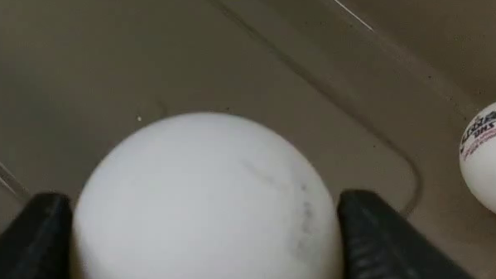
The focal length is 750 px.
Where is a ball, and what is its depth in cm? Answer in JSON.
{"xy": [207, 241], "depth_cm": 10.1}
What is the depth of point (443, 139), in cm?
27.5
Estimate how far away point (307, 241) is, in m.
0.10
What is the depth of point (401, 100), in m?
0.28
